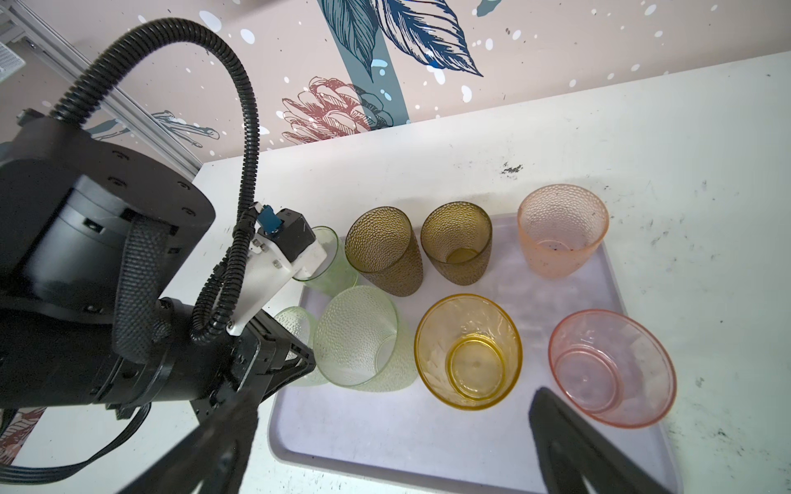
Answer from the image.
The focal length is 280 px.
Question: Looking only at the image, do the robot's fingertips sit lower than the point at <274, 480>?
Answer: no

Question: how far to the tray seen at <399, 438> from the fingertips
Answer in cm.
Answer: 23.4 cm

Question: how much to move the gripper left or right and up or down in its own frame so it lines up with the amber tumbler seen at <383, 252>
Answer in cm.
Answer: left: 1.0 cm, then down: 8.7 cm

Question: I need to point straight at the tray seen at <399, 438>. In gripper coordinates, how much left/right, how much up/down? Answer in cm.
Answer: right: 0.8 cm, then down: 20.8 cm

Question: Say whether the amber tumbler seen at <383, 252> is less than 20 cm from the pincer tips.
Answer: no

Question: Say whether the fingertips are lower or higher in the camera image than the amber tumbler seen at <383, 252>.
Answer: lower

